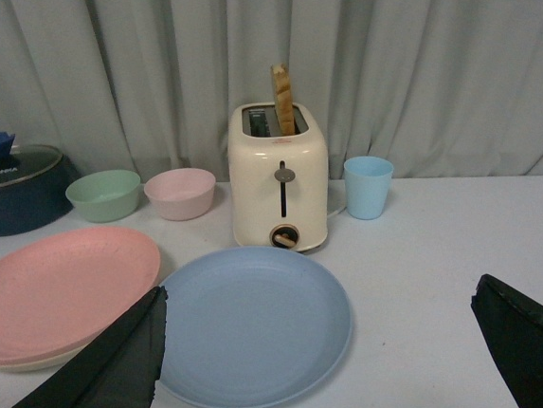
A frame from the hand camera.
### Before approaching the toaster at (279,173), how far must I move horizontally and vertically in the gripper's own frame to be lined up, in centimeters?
left 0.4 cm, down 12.2 cm

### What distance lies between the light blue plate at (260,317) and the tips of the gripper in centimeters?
34.5 cm

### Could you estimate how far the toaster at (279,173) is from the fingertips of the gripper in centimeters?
35.1 cm

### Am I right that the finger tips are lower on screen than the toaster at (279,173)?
yes

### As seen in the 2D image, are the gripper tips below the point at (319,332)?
no

